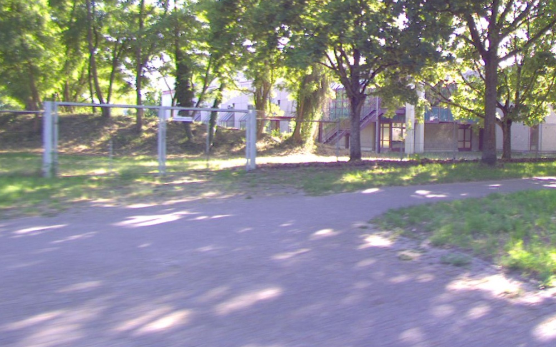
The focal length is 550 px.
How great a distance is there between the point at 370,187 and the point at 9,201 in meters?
6.79

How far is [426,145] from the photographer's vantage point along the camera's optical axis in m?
49.6

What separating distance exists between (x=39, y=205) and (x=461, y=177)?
32.1 feet

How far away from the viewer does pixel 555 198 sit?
366 inches

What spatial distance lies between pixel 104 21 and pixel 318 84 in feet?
41.6

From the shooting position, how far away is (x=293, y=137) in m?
35.7

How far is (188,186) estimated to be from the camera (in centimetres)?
1228

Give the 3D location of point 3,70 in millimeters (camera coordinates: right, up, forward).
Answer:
(-13537, 5019, 29831)

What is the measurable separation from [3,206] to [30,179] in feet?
10.9

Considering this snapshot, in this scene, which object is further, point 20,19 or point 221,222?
point 20,19

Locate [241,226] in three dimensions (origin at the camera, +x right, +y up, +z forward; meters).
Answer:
(-0.49, -0.71, 8.02)

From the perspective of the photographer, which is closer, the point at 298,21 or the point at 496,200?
the point at 496,200

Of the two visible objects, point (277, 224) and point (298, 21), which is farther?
point (298, 21)

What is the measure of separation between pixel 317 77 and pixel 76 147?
14485 mm

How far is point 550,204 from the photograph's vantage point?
8.87 metres

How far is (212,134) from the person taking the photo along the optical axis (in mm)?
31077

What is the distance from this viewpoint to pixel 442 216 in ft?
26.8

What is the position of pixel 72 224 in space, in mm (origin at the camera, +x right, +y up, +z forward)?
(-2815, -660, 8277)

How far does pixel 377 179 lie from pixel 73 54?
25.6 meters

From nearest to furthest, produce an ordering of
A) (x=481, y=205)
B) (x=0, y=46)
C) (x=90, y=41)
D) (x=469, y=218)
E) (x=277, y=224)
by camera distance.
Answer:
(x=469, y=218) → (x=277, y=224) → (x=481, y=205) → (x=0, y=46) → (x=90, y=41)

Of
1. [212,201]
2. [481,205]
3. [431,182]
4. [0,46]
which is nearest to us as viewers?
[481,205]

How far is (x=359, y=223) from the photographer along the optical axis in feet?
26.7

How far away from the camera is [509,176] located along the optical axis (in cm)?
1504
